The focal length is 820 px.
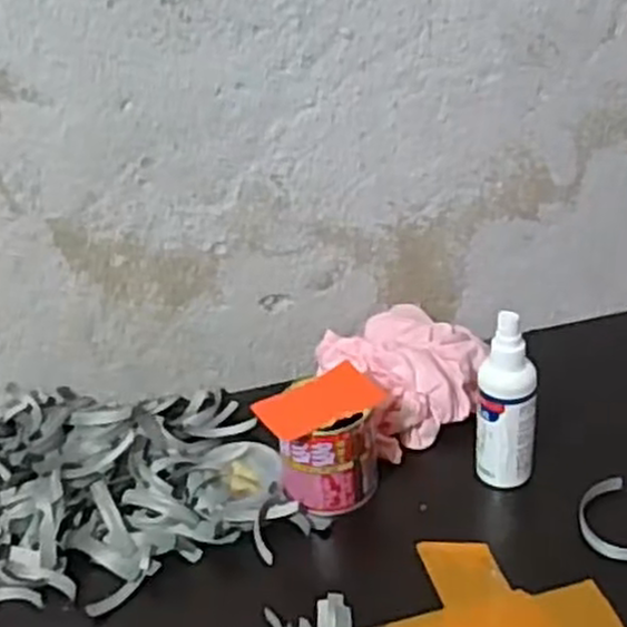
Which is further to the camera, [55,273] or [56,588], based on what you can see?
[55,273]

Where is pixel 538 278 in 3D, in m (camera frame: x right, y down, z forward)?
(0.203, -0.032, 0.722)

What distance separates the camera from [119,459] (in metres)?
0.586

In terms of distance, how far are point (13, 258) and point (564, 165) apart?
437 millimetres

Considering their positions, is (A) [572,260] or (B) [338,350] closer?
(B) [338,350]

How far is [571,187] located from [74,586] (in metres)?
0.483

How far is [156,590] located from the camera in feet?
1.741

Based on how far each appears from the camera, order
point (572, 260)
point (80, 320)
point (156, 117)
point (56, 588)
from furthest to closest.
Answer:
point (572, 260) > point (80, 320) > point (156, 117) > point (56, 588)

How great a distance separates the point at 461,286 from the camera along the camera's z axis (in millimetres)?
710

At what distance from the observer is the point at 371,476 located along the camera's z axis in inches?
22.68

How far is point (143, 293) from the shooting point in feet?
2.120

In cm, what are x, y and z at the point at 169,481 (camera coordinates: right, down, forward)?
(-9.6, 11.3, 58.3)

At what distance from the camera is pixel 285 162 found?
2.037 feet

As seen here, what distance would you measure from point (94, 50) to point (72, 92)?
32mm

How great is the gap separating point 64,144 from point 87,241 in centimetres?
7.4

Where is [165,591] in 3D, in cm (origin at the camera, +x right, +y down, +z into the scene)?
(-8.9, 17.0, 53.0)

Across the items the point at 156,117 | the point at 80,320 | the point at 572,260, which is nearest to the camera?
the point at 156,117

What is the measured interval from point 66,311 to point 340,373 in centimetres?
21.5

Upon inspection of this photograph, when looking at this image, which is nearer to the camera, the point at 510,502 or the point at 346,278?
the point at 510,502

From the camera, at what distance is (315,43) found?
1.917 ft

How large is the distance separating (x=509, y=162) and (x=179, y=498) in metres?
0.364

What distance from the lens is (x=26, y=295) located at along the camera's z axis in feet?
2.062

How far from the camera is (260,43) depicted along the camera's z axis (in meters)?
0.576
